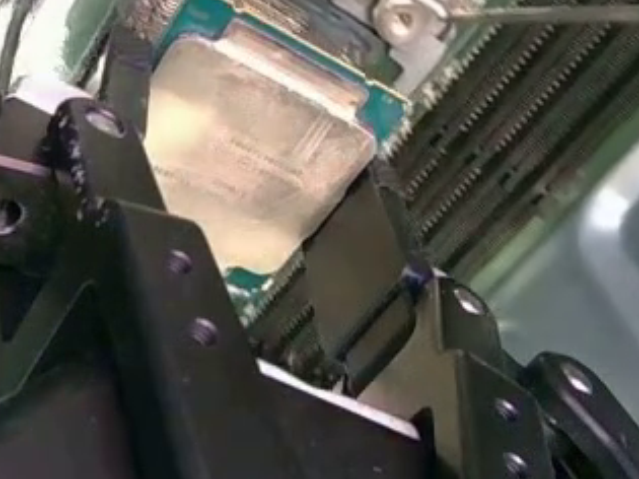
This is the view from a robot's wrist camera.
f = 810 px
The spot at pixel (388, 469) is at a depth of 0.088 m.
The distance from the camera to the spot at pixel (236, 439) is 0.068 m.
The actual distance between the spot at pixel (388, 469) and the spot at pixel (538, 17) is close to 0.111 m.
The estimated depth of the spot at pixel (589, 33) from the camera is 0.173 m.
